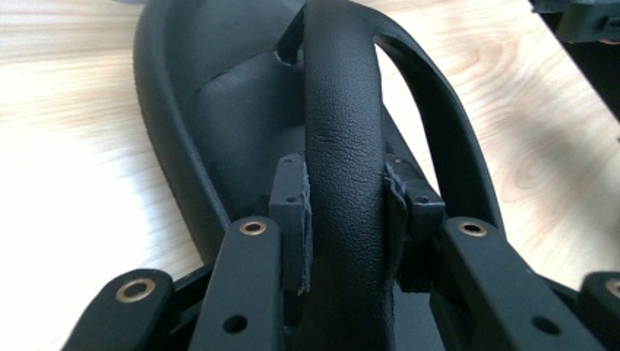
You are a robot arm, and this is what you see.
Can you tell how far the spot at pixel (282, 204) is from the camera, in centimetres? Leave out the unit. 7.4
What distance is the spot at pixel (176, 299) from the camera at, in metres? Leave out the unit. 0.061
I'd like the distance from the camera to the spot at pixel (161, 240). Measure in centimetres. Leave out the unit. 14.0
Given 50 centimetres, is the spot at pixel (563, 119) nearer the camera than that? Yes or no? Yes
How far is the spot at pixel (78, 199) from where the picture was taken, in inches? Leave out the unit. 5.2
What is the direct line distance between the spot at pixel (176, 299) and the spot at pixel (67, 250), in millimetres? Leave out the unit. 95
